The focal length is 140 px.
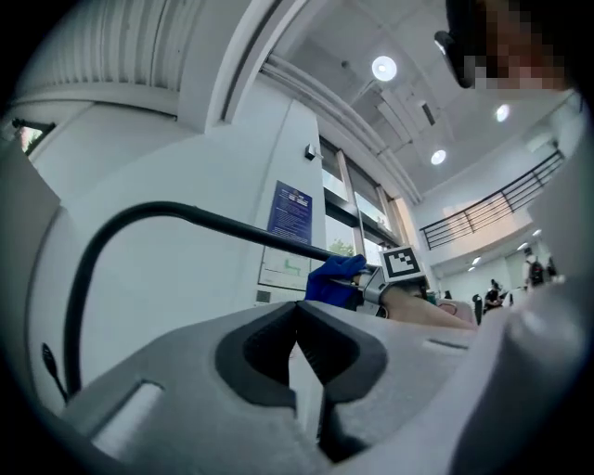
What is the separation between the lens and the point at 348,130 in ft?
8.425

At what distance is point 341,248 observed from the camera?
167.1 cm

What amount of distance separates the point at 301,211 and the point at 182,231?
2.228 ft

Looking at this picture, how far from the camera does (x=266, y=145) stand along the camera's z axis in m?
1.015

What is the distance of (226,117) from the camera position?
0.847 m

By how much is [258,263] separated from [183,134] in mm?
965

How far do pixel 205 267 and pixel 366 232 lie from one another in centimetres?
209.9

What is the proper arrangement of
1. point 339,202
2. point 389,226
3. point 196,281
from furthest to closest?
point 389,226 → point 339,202 → point 196,281

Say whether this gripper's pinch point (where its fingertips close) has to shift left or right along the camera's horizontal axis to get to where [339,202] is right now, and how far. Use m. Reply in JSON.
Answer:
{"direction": "right", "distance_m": 0.531}

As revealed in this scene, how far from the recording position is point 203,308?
46.2cm

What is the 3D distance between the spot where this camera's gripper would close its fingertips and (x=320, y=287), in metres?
0.196

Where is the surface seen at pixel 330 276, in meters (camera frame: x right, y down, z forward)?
(0.070, 0.086, 0.279)

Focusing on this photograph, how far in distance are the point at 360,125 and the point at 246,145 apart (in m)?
2.938

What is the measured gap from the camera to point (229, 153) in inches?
31.08

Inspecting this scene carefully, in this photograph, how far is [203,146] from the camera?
0.700 m

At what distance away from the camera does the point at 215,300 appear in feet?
1.631

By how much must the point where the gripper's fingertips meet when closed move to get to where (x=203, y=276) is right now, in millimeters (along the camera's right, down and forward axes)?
(-395, 118, 397)

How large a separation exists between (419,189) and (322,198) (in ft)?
17.662

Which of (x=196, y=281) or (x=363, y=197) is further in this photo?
(x=363, y=197)

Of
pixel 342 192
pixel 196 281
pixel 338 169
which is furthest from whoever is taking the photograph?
pixel 338 169

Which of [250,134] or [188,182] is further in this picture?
[250,134]

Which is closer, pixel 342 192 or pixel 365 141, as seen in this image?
pixel 342 192

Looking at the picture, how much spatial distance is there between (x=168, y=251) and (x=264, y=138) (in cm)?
108.9

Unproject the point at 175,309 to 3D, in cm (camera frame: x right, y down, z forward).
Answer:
(-46.7, 28.6, 40.3)

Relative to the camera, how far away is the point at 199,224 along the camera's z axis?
17.9cm

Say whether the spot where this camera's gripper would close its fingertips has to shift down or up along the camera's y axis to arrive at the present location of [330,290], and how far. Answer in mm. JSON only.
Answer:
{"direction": "down", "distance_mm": 67}

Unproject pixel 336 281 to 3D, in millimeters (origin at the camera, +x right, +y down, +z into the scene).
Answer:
(80, 94, 273)
